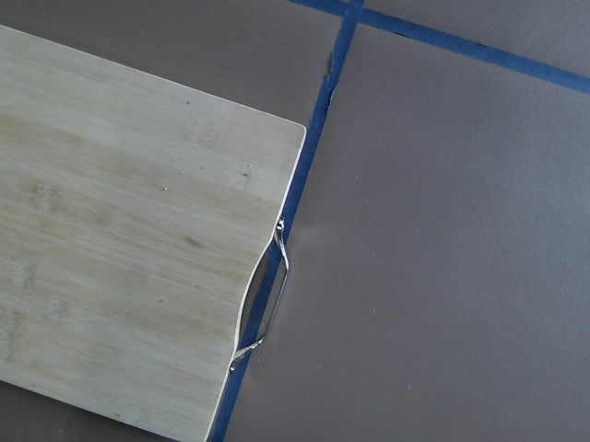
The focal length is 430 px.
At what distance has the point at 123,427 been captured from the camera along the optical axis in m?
0.319

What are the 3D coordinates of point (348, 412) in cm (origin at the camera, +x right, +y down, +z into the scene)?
(3.9, 14.4, 31.7)

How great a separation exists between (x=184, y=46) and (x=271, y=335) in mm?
215

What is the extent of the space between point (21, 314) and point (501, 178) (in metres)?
0.357

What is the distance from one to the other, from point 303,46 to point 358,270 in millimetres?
162

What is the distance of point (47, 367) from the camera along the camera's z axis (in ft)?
1.023

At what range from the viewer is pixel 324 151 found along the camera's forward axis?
0.987 ft

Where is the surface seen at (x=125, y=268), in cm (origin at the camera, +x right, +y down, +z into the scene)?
(-12.1, 3.5, 30.2)

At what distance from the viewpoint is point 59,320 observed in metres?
0.307

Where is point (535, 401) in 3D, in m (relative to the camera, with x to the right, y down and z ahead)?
(0.176, 0.135, 0.313)

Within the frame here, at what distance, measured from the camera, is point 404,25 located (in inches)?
11.49

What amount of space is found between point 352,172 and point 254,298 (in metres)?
0.115

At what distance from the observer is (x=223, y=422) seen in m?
0.320

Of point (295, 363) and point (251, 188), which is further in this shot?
point (295, 363)

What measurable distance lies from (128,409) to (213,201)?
16.7cm

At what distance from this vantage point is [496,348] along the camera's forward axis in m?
0.310

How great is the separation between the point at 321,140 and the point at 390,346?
0.158 meters

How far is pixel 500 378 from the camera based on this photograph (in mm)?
312

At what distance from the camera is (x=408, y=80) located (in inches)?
11.62
